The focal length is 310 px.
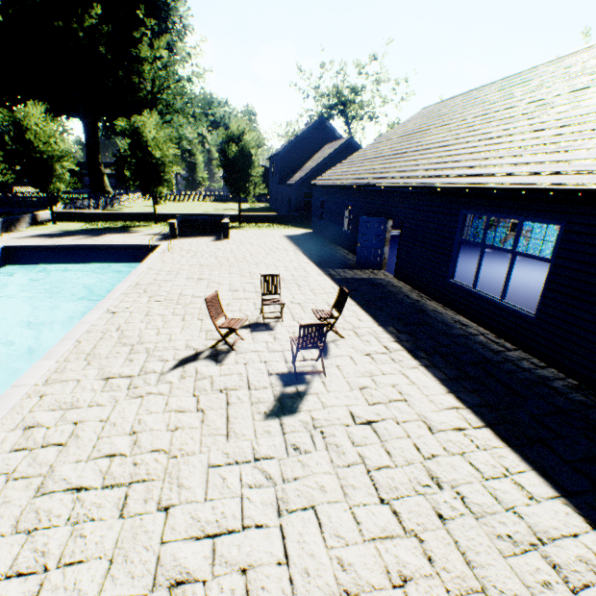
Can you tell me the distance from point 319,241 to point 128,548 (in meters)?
17.9

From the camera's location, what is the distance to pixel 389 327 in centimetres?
788

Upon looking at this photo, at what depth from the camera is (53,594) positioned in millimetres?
2677

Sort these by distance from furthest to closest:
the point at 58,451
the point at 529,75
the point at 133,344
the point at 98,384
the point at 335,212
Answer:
1. the point at 335,212
2. the point at 529,75
3. the point at 133,344
4. the point at 98,384
5. the point at 58,451

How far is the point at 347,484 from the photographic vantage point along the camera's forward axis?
3.70 m

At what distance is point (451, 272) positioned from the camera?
9.06 m

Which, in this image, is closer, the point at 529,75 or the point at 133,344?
the point at 133,344

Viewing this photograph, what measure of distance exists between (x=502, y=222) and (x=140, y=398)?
21272mm

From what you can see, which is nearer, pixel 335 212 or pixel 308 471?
pixel 308 471

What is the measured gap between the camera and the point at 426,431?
14.9ft

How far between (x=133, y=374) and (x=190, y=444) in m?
2.22

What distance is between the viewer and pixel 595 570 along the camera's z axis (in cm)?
293

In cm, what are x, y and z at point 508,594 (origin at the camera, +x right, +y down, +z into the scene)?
(186, 263, 275)

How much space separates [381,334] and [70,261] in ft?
55.8

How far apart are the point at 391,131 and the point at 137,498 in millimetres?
21031

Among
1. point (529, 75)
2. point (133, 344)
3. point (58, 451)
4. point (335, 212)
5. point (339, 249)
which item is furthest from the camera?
point (335, 212)

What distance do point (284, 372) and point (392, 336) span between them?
3.00m

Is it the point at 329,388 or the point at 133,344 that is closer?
the point at 329,388

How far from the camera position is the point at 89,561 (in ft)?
9.54

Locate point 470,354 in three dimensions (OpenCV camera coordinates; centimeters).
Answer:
(378, 123, 671)

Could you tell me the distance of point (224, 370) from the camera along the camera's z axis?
19.2 ft

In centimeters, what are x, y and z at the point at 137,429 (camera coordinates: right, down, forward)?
(-228, 187, 444)

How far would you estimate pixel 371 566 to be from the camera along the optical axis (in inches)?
115
